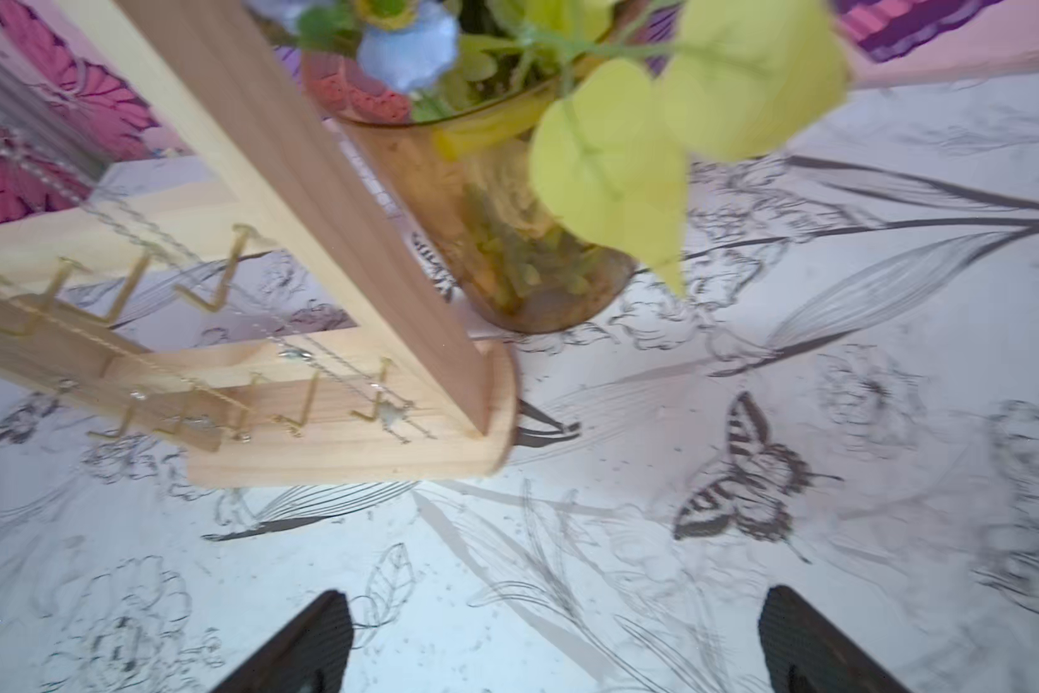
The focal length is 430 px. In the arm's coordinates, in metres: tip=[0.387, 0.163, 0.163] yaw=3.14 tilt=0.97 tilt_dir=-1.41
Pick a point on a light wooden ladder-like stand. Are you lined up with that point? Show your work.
Light wooden ladder-like stand: pixel (191, 51)
Going straight down, the gripper lands at: (619, 617)
Error right in the image ≈ -0.067 m
Error up in the image ≈ 0.103 m
Image right, in the arm's axes = (cos(yaw), sin(yaw)) = (cos(3.14), sin(3.14)) = (-1.000, 0.002)
Image up, in the arm's axes = (-sin(yaw), cos(yaw)) = (-0.002, -1.000)
Move = error right × image right + error up × image up = -0.067 × (-1.000, 0.002) + 0.103 × (-0.002, -1.000) = (0.067, -0.103) m
Goal = tip + move = (0.387, 0.163) + (0.067, -0.103) = (0.454, 0.060) m
Length of the move = √(0.067² + (-0.103)²) = 0.123 m
Lined up (within 0.02 m)? 0.123 ≥ 0.02, so no
